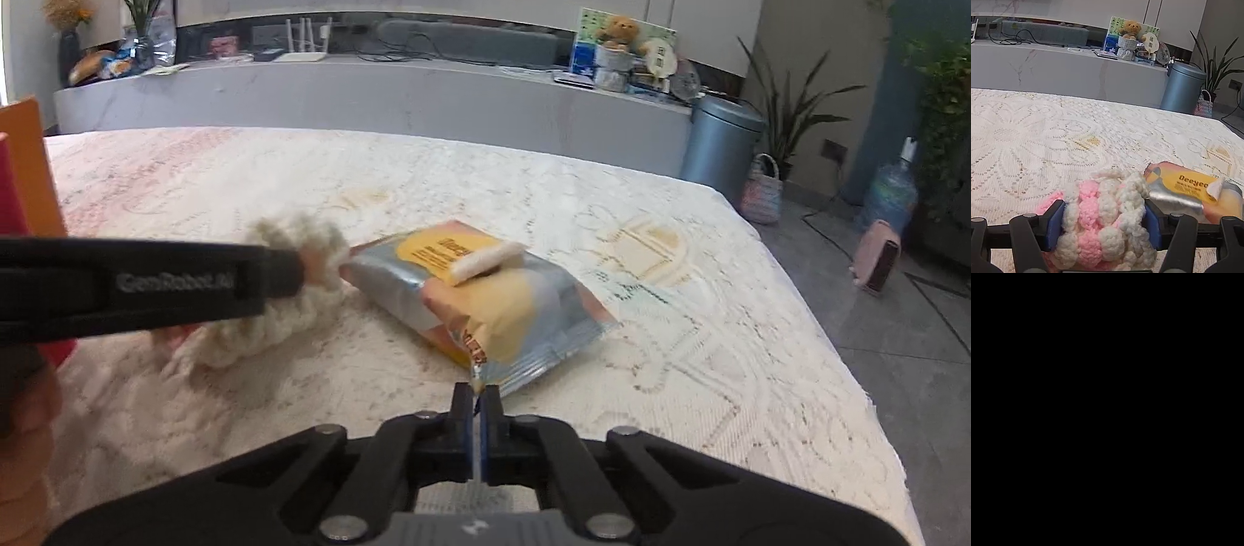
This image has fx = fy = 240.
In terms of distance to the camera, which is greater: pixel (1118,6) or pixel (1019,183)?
pixel (1118,6)
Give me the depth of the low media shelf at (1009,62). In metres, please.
1.39
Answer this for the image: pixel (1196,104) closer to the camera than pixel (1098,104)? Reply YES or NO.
NO.
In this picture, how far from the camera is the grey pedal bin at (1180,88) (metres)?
1.50
